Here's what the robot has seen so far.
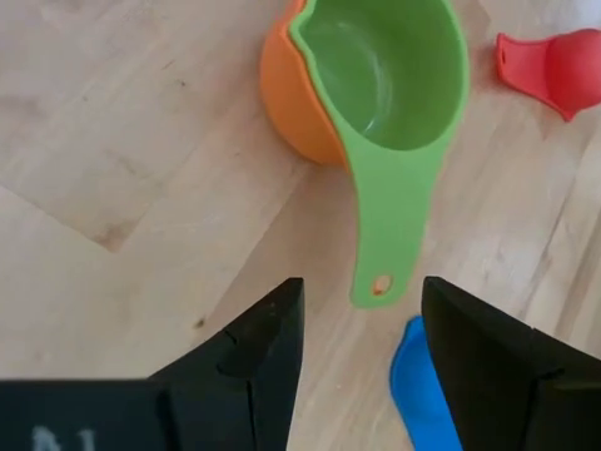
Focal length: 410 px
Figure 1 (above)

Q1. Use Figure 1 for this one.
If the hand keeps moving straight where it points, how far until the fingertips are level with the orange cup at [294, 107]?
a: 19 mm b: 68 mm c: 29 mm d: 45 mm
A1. b

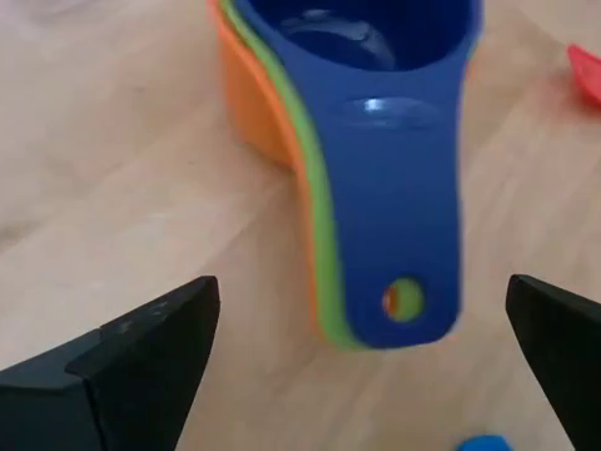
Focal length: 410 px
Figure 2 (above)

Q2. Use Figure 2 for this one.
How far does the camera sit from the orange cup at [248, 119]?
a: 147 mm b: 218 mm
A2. a

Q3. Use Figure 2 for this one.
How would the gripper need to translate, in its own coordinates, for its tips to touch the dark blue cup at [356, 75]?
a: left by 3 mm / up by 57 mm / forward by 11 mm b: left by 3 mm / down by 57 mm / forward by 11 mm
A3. a

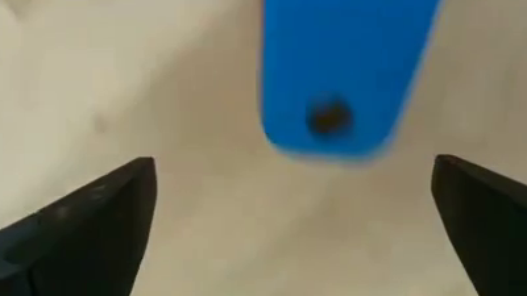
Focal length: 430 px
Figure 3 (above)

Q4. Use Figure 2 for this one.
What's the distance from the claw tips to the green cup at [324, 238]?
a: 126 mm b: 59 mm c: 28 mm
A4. c

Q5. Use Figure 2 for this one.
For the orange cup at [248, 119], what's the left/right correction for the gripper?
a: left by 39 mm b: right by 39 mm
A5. a

